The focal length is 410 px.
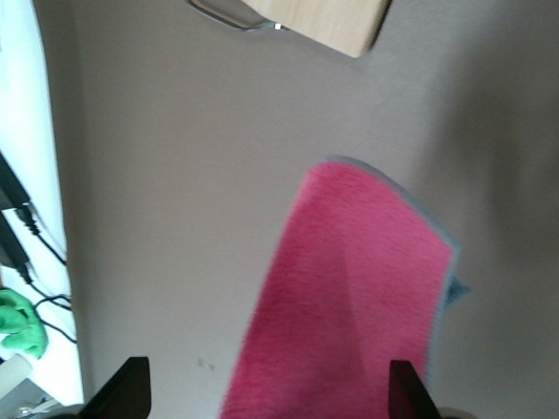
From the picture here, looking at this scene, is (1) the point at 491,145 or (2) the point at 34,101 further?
(2) the point at 34,101

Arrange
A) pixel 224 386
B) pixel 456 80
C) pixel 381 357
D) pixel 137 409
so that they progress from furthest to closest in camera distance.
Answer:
pixel 224 386, pixel 456 80, pixel 381 357, pixel 137 409

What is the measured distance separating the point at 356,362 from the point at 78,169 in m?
0.476

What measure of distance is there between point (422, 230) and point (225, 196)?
269 mm

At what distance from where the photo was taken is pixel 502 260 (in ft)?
0.995

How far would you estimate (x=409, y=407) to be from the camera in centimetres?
11.5

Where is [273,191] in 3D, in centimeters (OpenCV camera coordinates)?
(-0.5, -1.7, 38.4)

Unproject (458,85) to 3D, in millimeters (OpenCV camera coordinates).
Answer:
(118, -82, 263)

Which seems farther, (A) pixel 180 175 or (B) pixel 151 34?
(A) pixel 180 175

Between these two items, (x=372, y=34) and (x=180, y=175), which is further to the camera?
(x=180, y=175)

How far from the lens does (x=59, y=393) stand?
1067 mm

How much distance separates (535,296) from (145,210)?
0.415m

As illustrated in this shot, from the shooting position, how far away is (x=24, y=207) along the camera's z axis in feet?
2.098

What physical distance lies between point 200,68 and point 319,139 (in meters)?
0.124

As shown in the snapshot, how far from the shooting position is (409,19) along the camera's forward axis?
26.0 cm

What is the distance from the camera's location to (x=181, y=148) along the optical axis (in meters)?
0.419

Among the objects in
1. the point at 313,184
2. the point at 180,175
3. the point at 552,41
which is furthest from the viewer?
the point at 180,175

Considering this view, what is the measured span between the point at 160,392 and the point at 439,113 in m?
0.703

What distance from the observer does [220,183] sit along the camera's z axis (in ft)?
1.358

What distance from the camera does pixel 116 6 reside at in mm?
375

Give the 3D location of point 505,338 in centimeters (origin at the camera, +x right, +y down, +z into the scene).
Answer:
(19.3, 11.0, 33.3)

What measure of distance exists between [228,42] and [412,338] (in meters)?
0.270

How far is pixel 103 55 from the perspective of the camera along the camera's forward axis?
1.348ft
